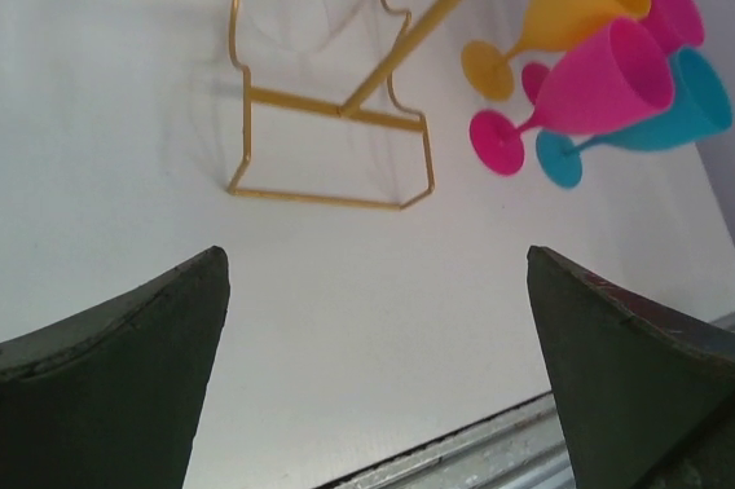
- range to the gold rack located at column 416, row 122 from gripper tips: 0.274 metres.
